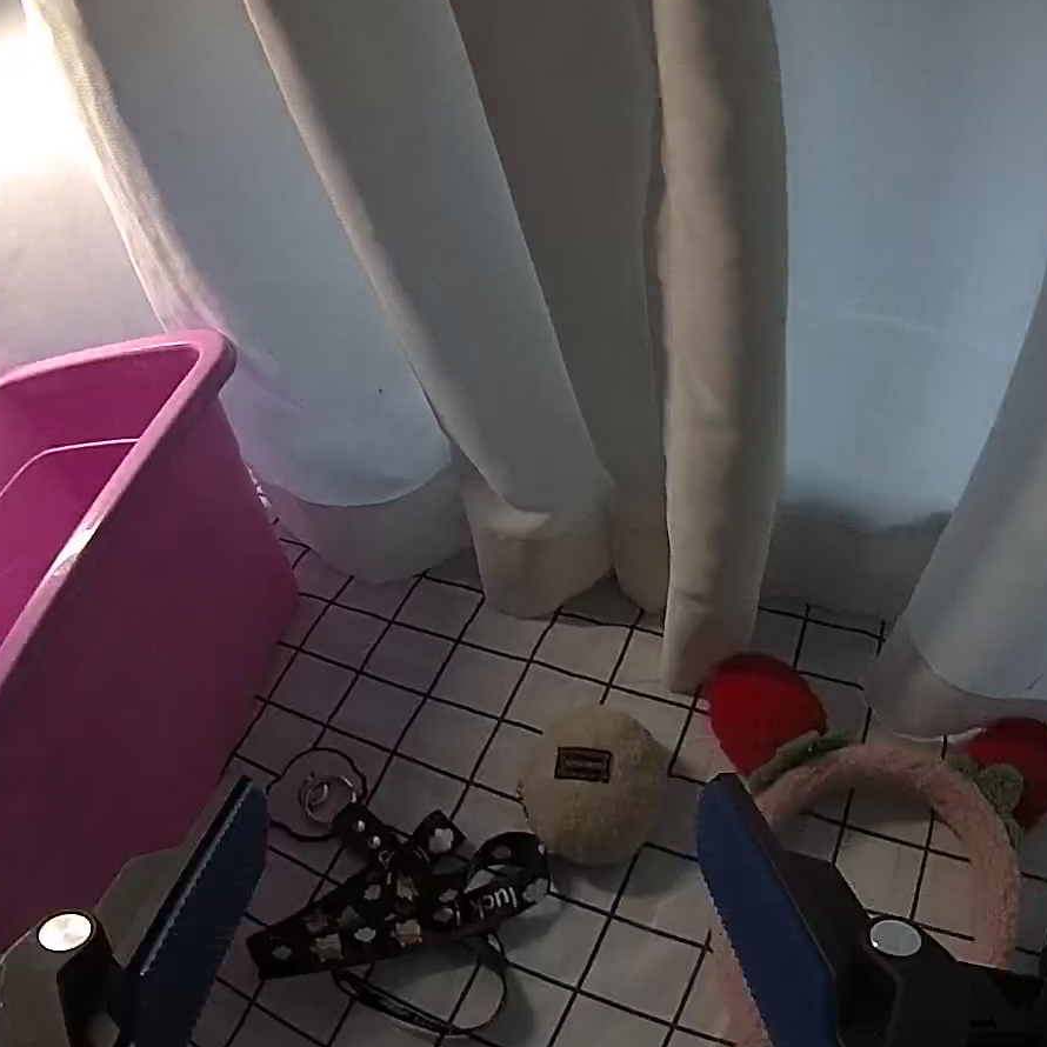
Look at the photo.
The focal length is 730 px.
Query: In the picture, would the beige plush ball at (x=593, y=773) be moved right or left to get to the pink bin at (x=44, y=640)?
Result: left
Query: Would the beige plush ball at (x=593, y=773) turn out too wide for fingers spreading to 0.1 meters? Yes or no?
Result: no
